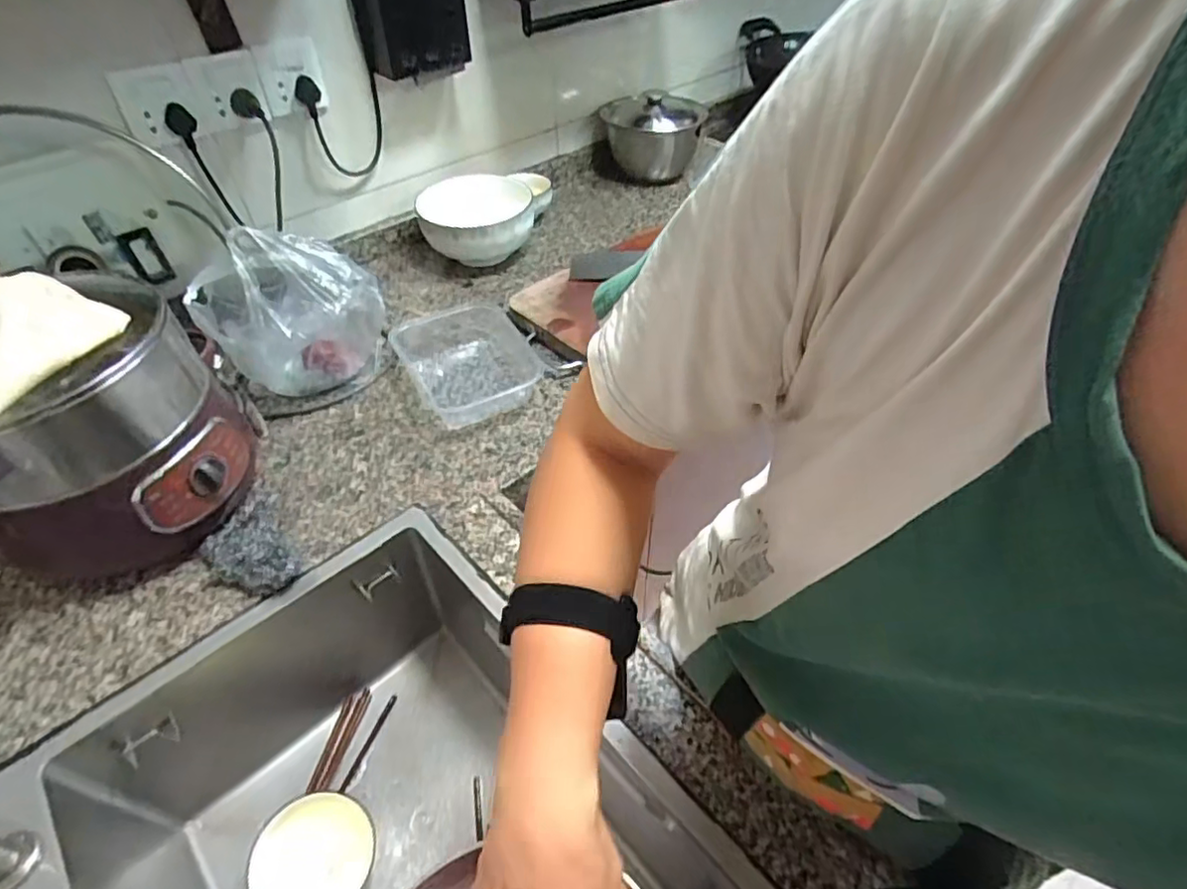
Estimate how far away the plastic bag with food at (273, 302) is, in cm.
75.5
